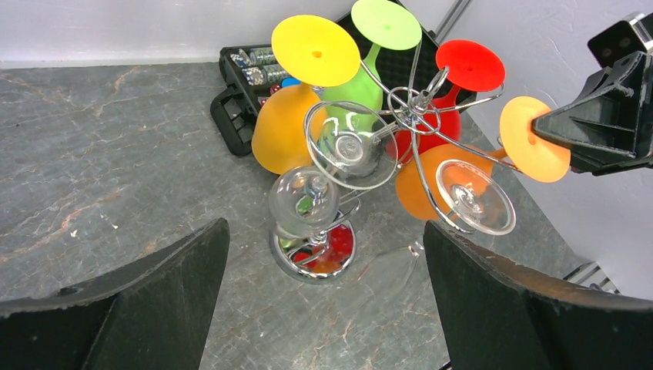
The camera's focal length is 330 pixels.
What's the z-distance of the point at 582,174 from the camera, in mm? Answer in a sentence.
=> The distance between the lens and the point at 582,174 is 757 mm.
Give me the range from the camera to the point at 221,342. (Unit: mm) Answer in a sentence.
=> From the viewpoint of this photo, the point at 221,342 is 438 mm away.
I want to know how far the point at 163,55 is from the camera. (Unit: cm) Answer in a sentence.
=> Seen from the camera, the point at 163,55 lies at a depth of 65.3 cm.
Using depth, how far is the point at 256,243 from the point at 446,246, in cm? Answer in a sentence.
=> The segment joining the point at 256,243 and the point at 446,246 has a length of 44.1 cm.
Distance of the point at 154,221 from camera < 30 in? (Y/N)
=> Y.
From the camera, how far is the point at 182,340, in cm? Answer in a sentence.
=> The z-distance from the camera to the point at 182,340 is 10.1 cm.
